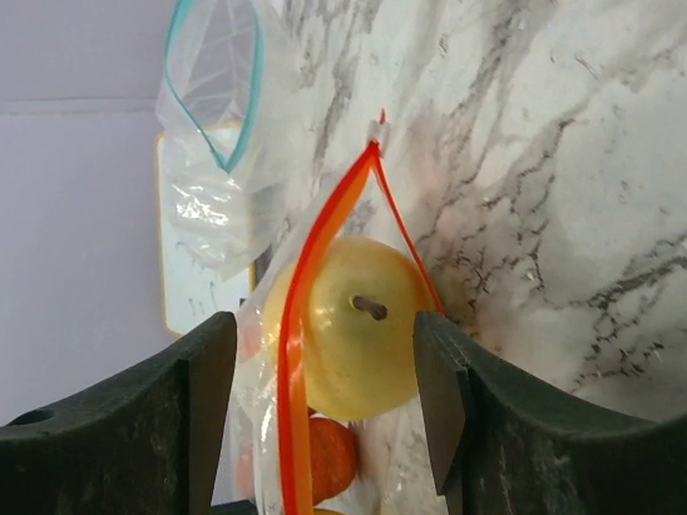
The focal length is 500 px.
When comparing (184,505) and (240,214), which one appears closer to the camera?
(184,505)

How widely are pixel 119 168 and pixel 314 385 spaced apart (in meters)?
0.741

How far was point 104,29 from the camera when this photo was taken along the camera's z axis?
0.635 metres

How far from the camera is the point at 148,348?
764 mm

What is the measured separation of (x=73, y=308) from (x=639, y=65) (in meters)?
0.802

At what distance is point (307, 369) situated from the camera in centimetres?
18.4

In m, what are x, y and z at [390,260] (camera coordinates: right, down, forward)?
(0.018, 0.001, 0.186)

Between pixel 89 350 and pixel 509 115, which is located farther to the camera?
pixel 89 350

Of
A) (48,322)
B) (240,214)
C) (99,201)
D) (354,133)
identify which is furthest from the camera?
(99,201)

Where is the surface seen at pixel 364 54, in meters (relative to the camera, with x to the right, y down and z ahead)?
(0.012, -0.118, 0.287)

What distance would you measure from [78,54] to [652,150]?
29.85 inches

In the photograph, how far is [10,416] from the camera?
69.7 centimetres

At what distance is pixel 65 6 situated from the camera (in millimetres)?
585

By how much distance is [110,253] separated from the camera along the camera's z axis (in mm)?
777

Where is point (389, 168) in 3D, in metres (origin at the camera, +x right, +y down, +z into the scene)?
(0.024, -0.047, 0.260)

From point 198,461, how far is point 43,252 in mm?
772

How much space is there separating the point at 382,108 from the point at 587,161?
0.489 feet

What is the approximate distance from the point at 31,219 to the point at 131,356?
0.259m

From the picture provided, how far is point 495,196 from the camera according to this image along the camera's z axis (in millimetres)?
172

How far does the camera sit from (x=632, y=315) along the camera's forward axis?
4.77 inches

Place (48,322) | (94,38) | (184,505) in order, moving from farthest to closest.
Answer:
1. (48,322)
2. (94,38)
3. (184,505)

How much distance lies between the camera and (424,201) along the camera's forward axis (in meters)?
0.225

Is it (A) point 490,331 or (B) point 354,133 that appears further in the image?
(B) point 354,133
